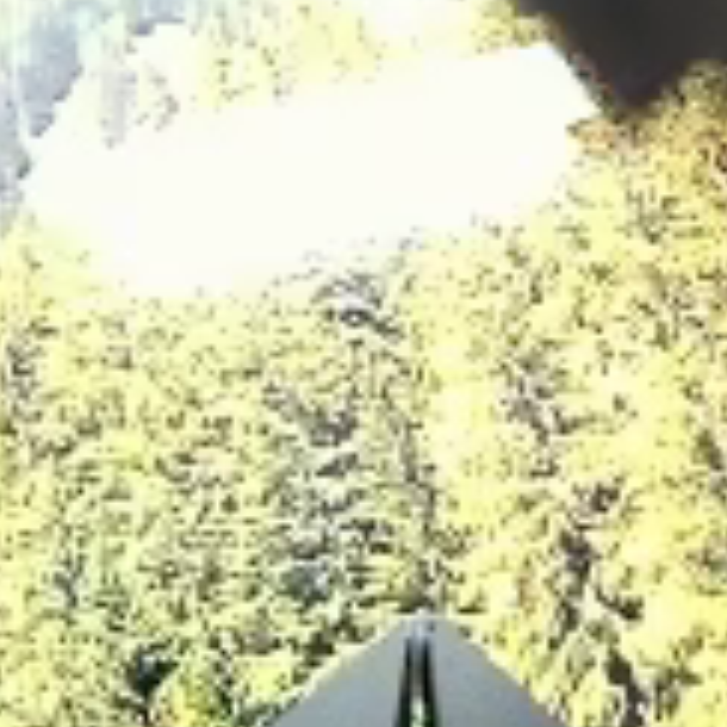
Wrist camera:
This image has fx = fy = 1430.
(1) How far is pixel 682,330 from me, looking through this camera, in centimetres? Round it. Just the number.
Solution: 56
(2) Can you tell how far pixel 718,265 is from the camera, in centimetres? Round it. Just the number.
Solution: 57
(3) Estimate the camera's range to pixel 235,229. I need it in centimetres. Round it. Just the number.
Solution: 54
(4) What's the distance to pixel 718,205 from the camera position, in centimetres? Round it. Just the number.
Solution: 57
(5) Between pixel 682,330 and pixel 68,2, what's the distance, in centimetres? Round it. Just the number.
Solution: 27
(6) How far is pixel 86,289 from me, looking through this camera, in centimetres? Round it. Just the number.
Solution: 53
